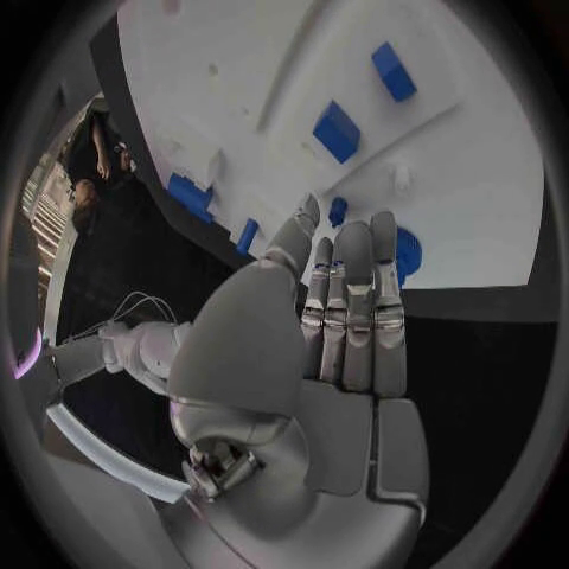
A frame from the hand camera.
Q: The spot at pixel (307, 128) vs the spot at pixel (231, 178): is the first one farther from the camera?
A: No.
Q: Checking: how far is the spot at pixel (406, 213) from my camera right now? (in inches)
A: 3.8
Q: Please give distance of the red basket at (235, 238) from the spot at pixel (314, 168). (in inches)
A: Red basket not found.
Q: Locate a small blue peg and estimate the distance from the camera (inches).
A: (338, 212), 4.5 inches
